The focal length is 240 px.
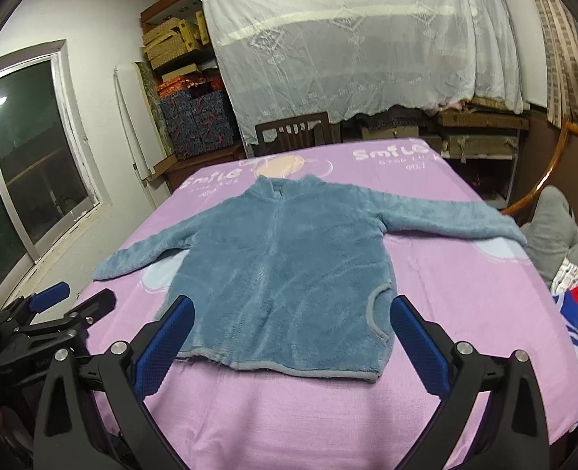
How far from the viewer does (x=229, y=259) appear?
38.2 centimetres

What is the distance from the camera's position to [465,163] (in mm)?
1137

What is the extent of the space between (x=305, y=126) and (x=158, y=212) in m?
0.760

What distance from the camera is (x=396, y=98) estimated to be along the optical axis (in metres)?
1.038

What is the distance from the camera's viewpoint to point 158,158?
1.446 metres

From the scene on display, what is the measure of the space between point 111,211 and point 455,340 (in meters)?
1.575

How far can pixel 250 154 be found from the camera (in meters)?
1.452

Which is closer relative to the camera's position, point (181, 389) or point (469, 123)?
point (181, 389)

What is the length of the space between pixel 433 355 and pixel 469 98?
149.2cm

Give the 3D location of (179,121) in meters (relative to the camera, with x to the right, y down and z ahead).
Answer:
(-0.789, -0.815, 1.441)

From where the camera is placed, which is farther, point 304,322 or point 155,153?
point 155,153

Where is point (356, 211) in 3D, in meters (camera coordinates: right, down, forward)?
(0.117, -0.041, 0.403)

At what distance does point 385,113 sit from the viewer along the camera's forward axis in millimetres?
1127

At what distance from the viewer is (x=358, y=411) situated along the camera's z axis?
167 millimetres

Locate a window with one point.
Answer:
(27,171)

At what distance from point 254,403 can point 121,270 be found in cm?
41.1

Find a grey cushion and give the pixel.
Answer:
(555, 233)

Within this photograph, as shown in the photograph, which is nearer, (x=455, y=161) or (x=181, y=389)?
(x=181, y=389)

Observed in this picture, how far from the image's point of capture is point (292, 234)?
40.2cm
